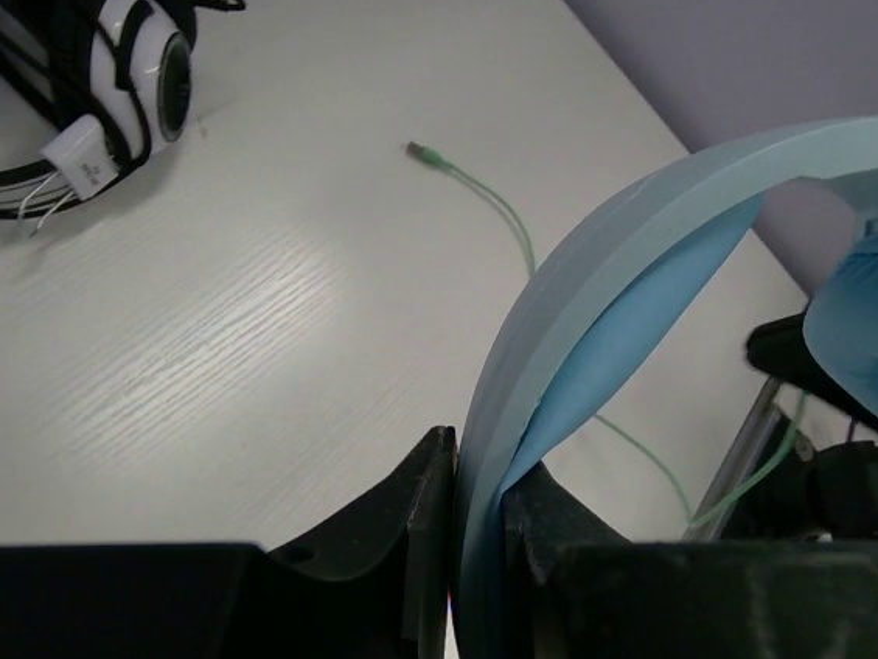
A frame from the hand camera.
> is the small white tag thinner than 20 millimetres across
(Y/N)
N.
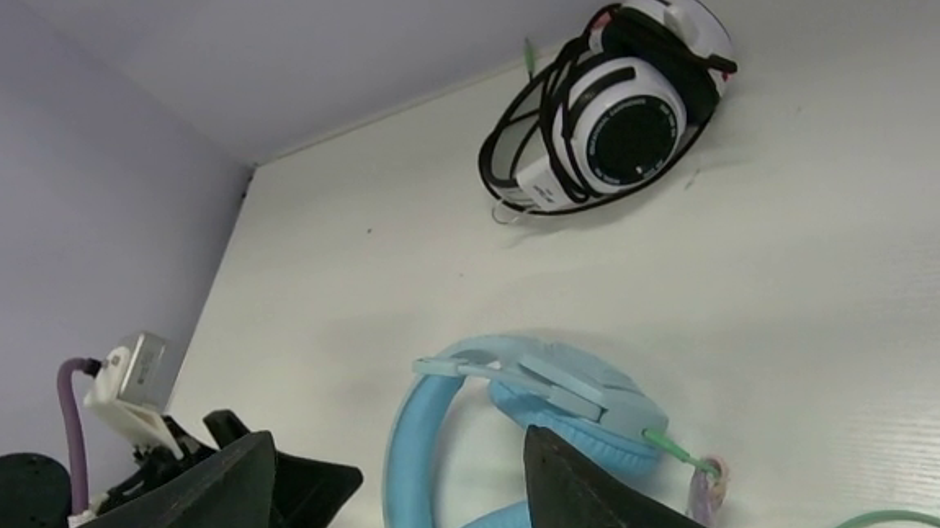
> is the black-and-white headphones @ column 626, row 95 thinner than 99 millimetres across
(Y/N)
N.
